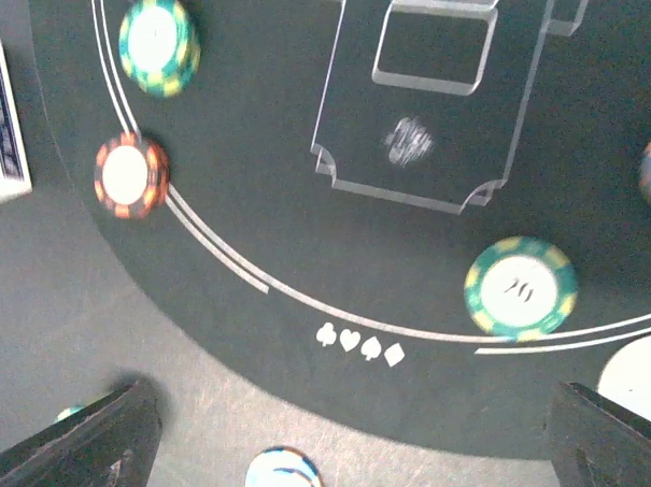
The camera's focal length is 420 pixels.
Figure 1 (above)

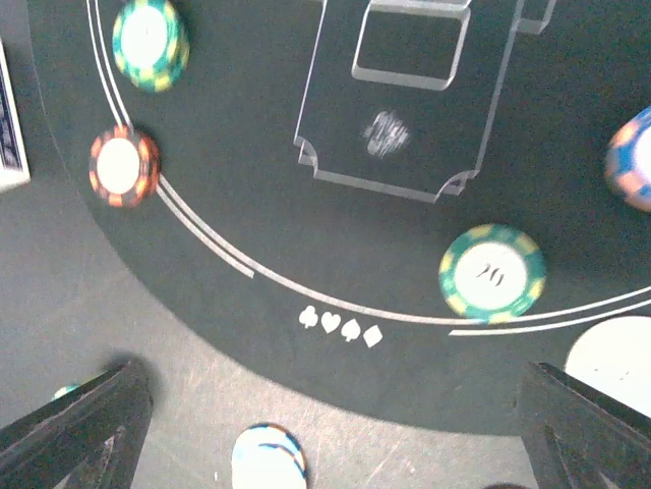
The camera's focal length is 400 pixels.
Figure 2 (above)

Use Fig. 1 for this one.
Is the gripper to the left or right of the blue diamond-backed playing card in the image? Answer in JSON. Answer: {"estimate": "right"}
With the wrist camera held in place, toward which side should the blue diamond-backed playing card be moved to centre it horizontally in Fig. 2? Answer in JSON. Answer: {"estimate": "right"}
